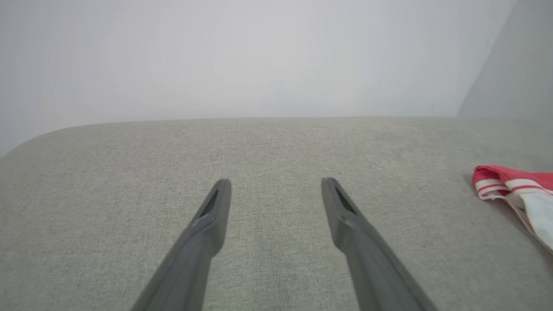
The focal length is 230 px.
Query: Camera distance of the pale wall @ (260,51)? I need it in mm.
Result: 484 mm
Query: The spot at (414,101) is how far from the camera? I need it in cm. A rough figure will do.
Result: 64 cm
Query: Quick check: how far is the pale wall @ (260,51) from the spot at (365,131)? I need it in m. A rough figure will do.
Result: 0.28 m
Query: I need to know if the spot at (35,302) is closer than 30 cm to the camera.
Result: yep
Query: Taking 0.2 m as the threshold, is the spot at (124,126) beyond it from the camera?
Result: yep
